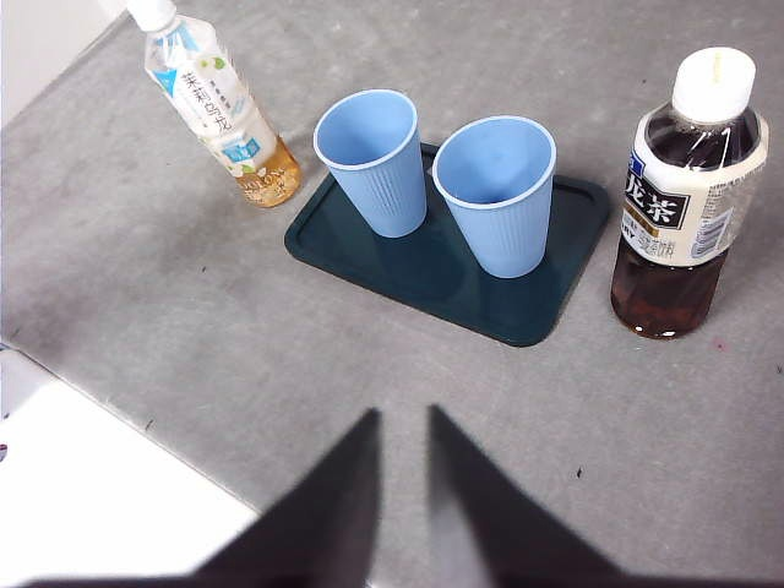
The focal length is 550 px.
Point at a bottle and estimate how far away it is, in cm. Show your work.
Position in the image: (701, 146)
Endpoints: (628, 174), (746, 209)
Span in pixels = √((746 - 628)² + (209 - 174)²) = 123 px
Actual span ≈ 6.0 cm
Distance from the camera = focal length · actual span / span in pixels = 550 · 6.0 / 123 = 26.8 cm
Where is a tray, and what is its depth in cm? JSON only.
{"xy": [425, 270], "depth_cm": 46.9}
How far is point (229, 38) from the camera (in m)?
0.733
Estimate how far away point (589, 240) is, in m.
0.444
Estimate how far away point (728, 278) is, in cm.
40.5
